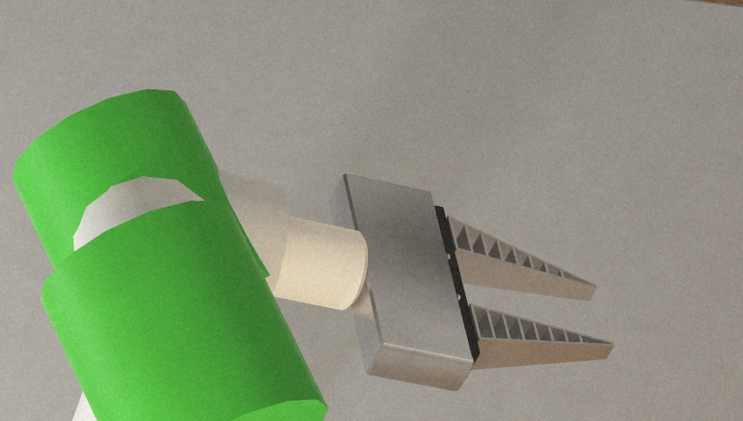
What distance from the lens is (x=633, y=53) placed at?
7.732 feet

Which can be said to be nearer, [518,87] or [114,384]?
[114,384]

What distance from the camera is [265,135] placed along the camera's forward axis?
2.34 m

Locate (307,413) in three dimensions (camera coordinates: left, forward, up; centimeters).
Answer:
(3.1, 162.2, -9.8)

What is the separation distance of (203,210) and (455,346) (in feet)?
0.82

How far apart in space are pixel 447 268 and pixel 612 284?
43.2 centimetres

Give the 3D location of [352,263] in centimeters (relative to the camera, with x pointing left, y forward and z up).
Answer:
(1.0, 184.4, -2.9)

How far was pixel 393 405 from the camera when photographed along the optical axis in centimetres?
227.0

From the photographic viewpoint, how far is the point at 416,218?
1.91 meters

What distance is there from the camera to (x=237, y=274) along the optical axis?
1619mm

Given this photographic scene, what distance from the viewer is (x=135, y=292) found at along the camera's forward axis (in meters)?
1.60

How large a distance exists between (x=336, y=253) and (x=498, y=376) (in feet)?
1.49

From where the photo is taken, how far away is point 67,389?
2277 mm

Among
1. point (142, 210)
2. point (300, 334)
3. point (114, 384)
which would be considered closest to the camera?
point (114, 384)

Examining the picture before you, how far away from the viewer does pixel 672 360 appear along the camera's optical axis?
2.28 meters

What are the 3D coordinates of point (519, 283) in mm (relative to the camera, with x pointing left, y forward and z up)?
(-85, 1926, -42)

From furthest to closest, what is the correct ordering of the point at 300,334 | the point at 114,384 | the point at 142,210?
the point at 300,334 > the point at 142,210 > the point at 114,384

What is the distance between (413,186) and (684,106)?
19.8 centimetres

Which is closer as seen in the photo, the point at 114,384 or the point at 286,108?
the point at 114,384

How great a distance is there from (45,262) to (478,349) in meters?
0.55

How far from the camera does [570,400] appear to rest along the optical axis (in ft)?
7.45

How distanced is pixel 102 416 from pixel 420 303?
0.28 meters
